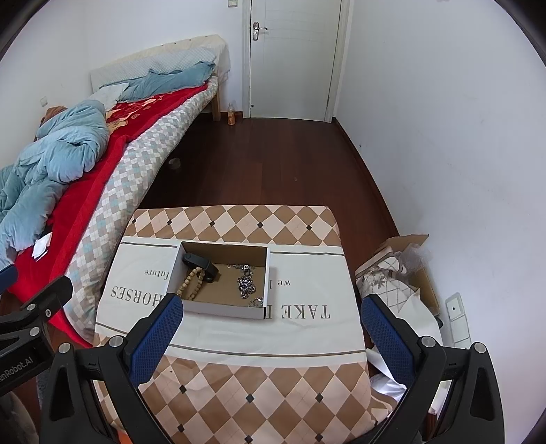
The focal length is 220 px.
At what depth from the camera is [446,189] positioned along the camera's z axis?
64.6 cm

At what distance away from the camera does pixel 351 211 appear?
4.021ft

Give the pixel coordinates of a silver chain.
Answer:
(246,284)

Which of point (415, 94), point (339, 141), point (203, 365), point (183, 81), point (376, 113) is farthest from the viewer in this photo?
point (339, 141)

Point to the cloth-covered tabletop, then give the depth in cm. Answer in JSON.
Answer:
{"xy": [238, 331], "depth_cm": 35.7}

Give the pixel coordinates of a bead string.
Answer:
(193, 283)

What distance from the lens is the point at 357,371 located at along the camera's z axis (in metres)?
0.307

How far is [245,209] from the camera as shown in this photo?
562 mm

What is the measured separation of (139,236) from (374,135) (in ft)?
4.711

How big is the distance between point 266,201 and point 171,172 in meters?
0.745

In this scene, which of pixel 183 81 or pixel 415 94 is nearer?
pixel 415 94

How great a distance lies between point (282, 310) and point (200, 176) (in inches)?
47.18

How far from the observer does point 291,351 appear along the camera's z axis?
33.7 centimetres

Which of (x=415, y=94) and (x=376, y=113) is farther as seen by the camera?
(x=376, y=113)

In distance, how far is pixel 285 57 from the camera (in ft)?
5.146

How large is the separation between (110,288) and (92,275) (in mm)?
106

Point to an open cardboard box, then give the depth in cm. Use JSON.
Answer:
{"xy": [221, 305], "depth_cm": 32.4}

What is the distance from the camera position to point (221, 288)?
0.412 meters

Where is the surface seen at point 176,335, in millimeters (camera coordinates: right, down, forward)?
(-183, 212, 339)

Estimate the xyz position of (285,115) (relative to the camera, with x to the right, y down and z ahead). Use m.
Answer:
(0.130, -1.115, 2.063)

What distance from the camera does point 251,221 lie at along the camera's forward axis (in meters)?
0.534

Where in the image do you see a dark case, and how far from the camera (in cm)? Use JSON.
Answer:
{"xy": [200, 263], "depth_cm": 39.4}
